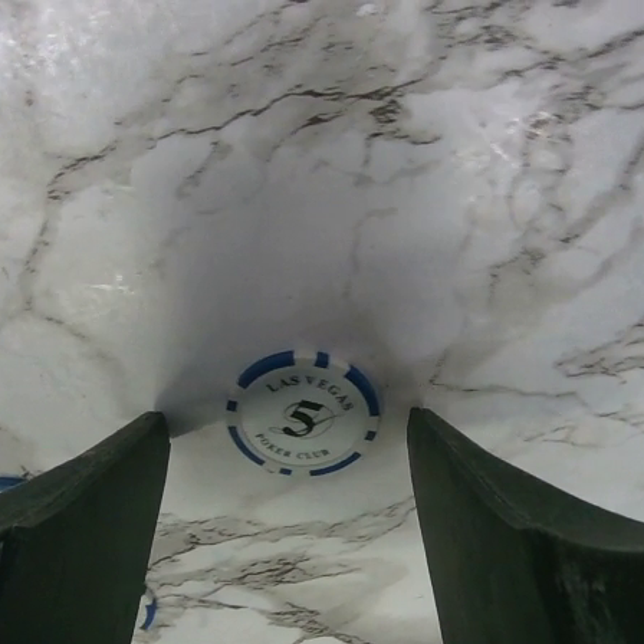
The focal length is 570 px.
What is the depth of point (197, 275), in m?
0.130
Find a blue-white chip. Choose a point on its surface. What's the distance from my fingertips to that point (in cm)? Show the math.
Where the fingertips would meet: pixel (286, 422), depth ≈ 14.9 cm
Blue-white chip: pixel (304, 410), depth ≈ 15.0 cm
Forward = object depth - fingertip depth = 15.0 - 14.9 = 0.1 cm
Right of the fingertips ≈ 0.4 cm
Down from the fingertips ≈ -0.3 cm
Distance = √(forward² + right² + down²) = √(0.1² + 0.4² + (-0.3)²) = 0.5 cm
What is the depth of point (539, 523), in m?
0.073
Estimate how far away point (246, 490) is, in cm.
16.6
